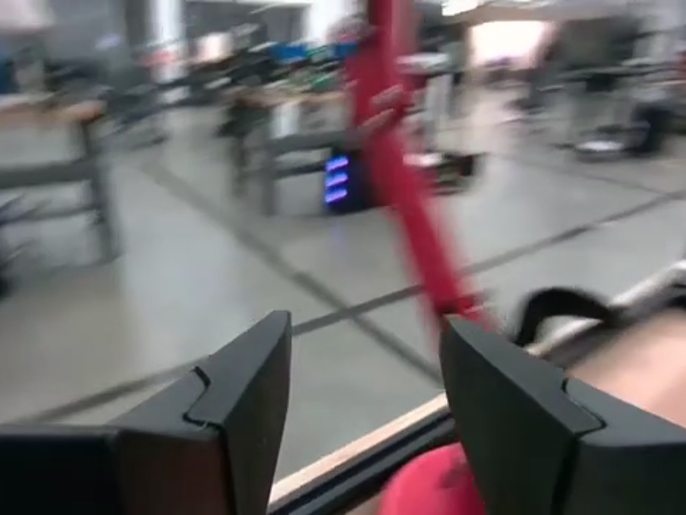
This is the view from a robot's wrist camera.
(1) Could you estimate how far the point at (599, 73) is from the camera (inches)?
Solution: It's about 196.5 in away.
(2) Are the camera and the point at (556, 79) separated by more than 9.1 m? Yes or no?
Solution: no
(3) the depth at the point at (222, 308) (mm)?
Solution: Estimated at 2184 mm.
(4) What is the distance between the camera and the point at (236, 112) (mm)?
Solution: Depth: 3503 mm.
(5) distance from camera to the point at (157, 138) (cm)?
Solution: It's 528.1 cm away.
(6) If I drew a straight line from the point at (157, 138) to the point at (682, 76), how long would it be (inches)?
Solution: roughly 221.6 in
